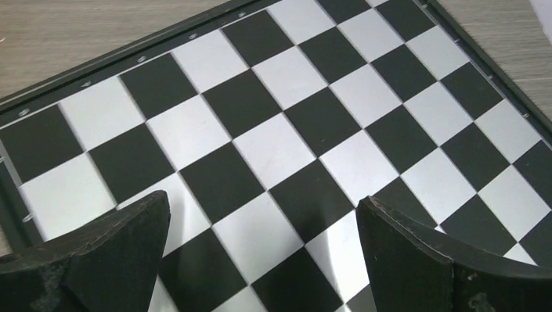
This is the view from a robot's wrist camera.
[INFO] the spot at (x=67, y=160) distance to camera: 18 centimetres.
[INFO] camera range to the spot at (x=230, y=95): 21 centimetres.
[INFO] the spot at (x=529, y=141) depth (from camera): 23 centimetres.
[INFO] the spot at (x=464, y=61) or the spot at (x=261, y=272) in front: The spot at (x=261, y=272).
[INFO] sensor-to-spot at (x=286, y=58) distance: 22 centimetres.
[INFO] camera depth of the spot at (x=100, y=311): 9 centimetres.
